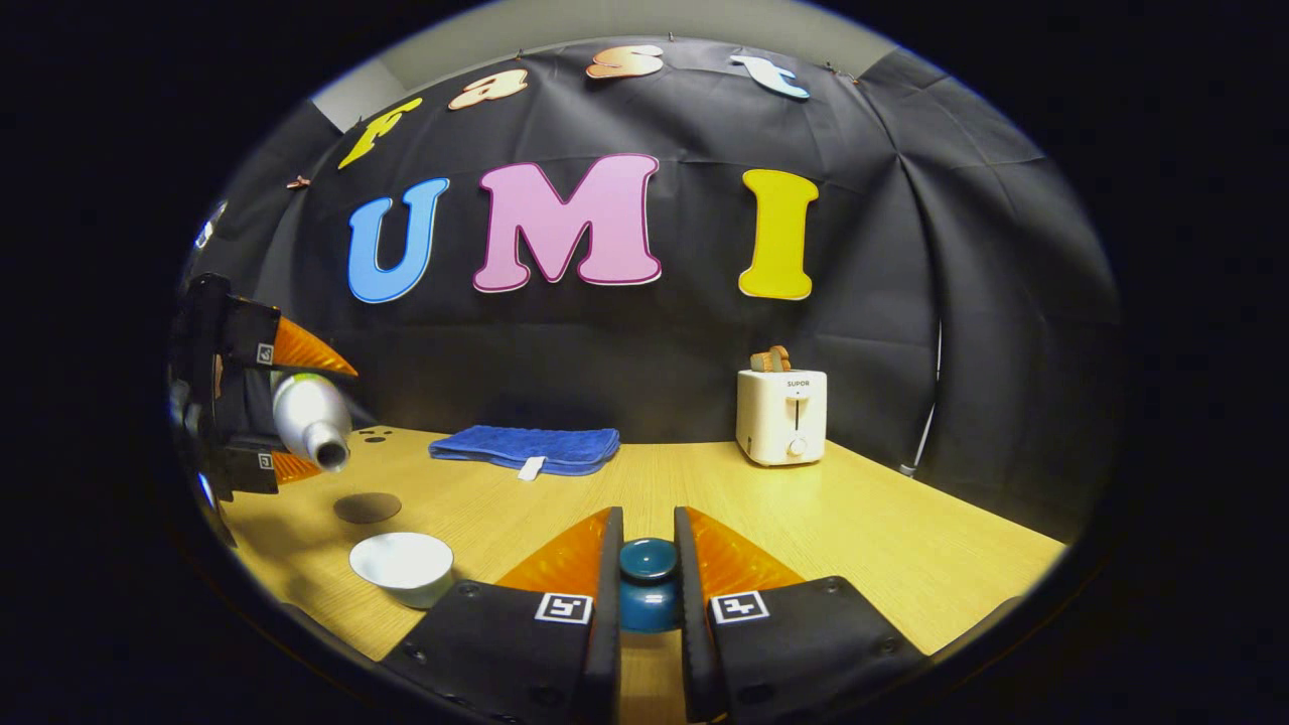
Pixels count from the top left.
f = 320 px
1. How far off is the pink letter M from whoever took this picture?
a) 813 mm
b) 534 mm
b
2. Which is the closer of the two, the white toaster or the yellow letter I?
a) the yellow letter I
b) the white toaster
b
